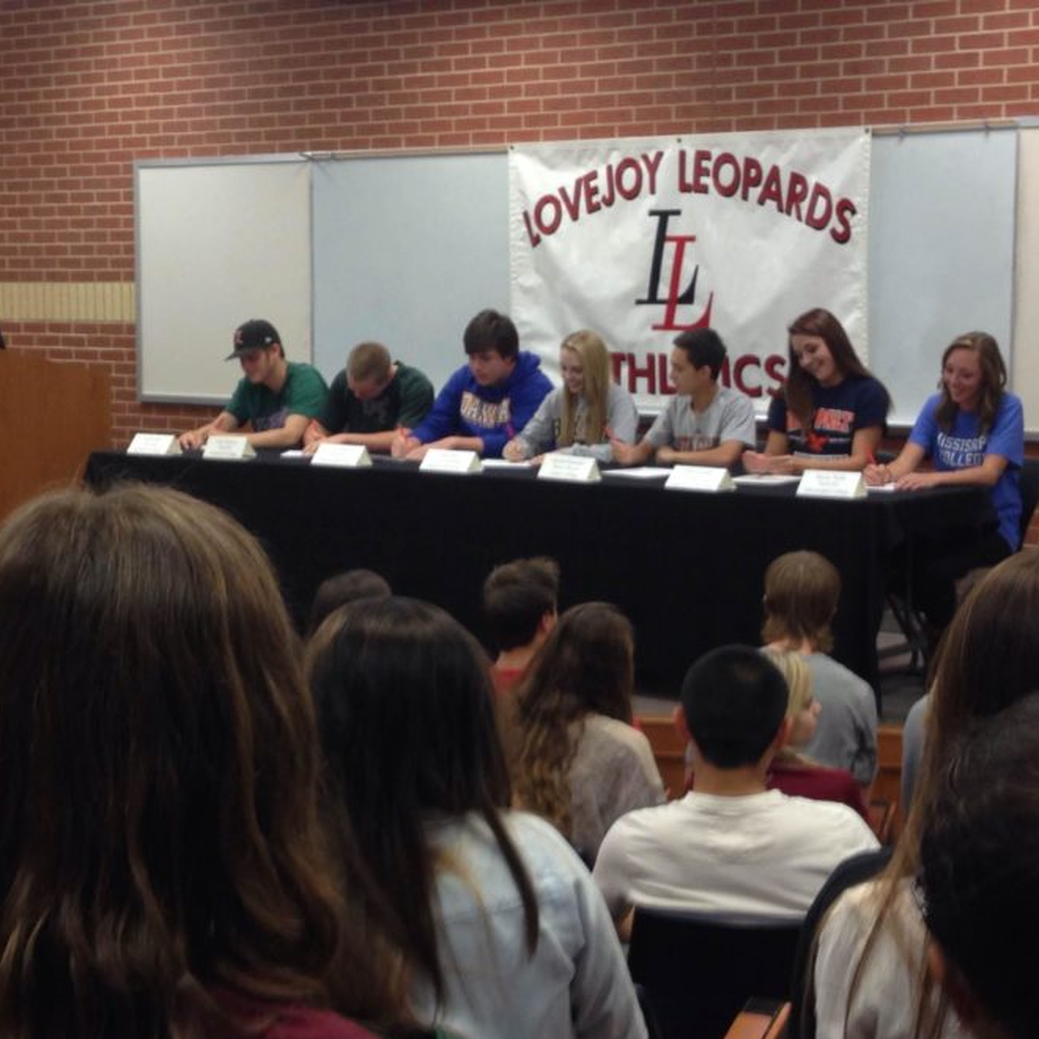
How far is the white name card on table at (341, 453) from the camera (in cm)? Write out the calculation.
Edge pixels: (311, 456), (372, 461)
True size ≈ 21.5 cm
Apparent size = √((372 - 311)² + (461 - 456)²) = 61 px
Focal length ≈ 1610 px
Depth = focal length × true size / apparent size = 1610 × 21.5 / 61 = 567.5 cm
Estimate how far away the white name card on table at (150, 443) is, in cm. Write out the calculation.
Edge pixels: (126, 447), (182, 450)
True size ≈ 21.7 cm
Apparent size = √((182 - 126)² + (450 - 447)²) = 56 px
Depth = focal length × true size / apparent size = 1610 × 21.7 / 56 = 623.9 cm
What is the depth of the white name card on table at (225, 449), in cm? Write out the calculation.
Edge pixels: (201, 450), (255, 452)
True size ≈ 20.5 cm
Apparent size = √((255 - 201)² + (452 - 450)²) = 54 px
Depth = focal length × true size / apparent size = 1610 × 20.5 / 54 = 611.2 cm
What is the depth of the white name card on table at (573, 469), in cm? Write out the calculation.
Edge pixels: (538, 469), (601, 475)
True size ≈ 20.6 cm
Apparent size = √((601 - 538)² + (475 - 469)²) = 63 px
Depth = focal length × true size / apparent size = 1610 × 20.6 / 63 = 526.4 cm
